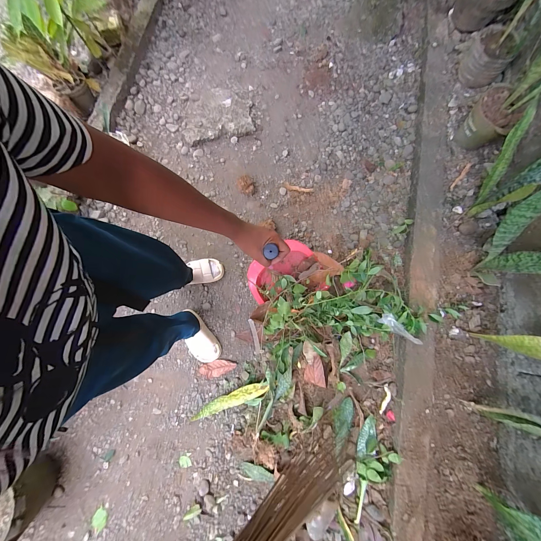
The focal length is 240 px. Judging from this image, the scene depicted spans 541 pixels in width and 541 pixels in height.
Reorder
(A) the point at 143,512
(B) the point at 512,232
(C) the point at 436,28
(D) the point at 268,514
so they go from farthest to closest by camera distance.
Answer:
1. (C) the point at 436,28
2. (A) the point at 143,512
3. (B) the point at 512,232
4. (D) the point at 268,514

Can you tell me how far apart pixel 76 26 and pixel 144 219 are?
90.6cm

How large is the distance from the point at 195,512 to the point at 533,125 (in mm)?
1894

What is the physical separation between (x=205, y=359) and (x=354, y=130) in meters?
1.267

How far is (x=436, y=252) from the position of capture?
0.989 metres

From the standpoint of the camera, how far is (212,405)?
3.143 ft

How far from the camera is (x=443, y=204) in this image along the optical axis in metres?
1.032

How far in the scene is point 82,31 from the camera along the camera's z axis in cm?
114.4

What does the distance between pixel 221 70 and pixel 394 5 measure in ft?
3.199

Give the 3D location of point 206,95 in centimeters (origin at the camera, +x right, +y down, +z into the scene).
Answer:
(-32.6, -89.5, 124.8)

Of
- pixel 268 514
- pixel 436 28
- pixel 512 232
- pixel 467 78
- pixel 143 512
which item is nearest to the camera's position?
pixel 268 514

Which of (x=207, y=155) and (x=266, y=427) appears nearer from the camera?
(x=266, y=427)

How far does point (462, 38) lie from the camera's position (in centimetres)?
115.2

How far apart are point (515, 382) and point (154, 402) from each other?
4.256 ft

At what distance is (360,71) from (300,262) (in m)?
1.085

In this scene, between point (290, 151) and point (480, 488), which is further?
point (290, 151)

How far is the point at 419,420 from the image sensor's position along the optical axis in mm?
848

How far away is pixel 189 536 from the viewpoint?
2.880 ft

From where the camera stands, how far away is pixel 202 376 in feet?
3.257

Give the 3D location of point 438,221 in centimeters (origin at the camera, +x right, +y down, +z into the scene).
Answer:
(68.9, -20.1, 100.2)

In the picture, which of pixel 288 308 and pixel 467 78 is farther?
pixel 467 78

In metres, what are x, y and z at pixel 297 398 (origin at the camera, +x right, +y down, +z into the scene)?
(0.106, 0.501, 0.955)

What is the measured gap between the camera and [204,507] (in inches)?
34.55
